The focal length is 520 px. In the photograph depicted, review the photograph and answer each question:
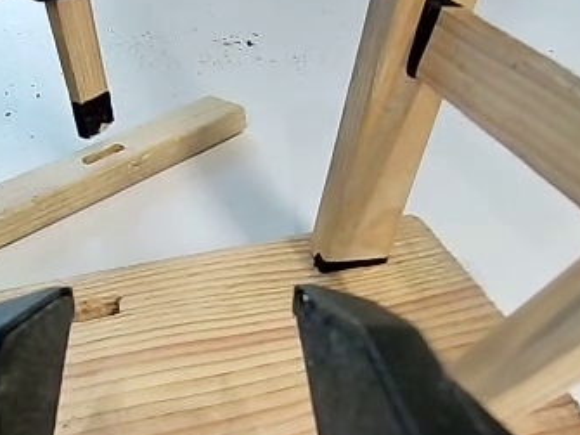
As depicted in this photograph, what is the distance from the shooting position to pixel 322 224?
0.827 feet

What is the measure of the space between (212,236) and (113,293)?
81 millimetres

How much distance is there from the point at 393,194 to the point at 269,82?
231 millimetres

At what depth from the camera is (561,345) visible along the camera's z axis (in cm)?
15.1

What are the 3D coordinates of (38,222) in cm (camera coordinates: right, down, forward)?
(-14.5, 0.2, 28.8)

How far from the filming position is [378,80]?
207mm

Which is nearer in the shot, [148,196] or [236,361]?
[236,361]

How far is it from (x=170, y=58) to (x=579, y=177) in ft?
1.241

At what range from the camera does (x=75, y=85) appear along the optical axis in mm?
299

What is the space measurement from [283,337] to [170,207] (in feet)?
0.433

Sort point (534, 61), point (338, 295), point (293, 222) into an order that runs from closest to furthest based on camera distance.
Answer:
point (338, 295) < point (534, 61) < point (293, 222)

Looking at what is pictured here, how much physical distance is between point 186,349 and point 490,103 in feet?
0.456

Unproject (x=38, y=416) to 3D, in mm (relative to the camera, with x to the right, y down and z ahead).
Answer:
(-40, 32, 77)

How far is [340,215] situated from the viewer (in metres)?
0.239

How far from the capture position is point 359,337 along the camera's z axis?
0.255 feet

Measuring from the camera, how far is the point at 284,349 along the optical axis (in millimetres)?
214

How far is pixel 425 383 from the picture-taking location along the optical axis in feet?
0.224

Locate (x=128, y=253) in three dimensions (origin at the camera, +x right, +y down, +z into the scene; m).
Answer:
(-0.089, 0.020, 0.282)

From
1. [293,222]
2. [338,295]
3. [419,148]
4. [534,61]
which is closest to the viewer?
[338,295]

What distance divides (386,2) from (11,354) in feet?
0.570

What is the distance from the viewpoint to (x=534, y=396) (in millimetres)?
169

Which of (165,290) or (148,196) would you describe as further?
(148,196)

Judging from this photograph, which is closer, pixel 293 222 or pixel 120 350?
pixel 120 350
